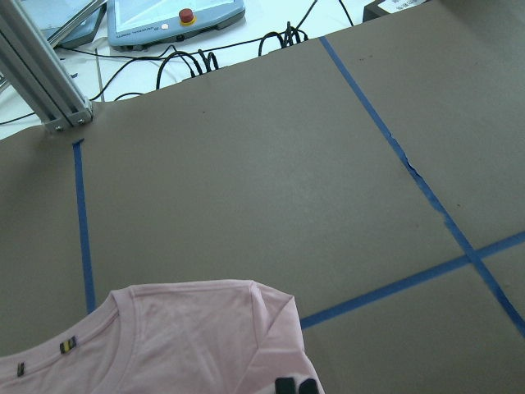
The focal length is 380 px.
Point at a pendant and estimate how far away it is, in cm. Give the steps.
Position in the image: (176, 18)
Opposite edges: (107, 25), (230, 25)
Size in pixels = 230 − 107 = 123 px
True size ≈ 26.9 cm
Depth = focal length × true size ÷ size in pixels = 380 × 26.9 ÷ 123 = 83.1 cm
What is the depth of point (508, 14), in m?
0.586
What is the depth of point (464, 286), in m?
0.377
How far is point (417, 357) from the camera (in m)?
0.348
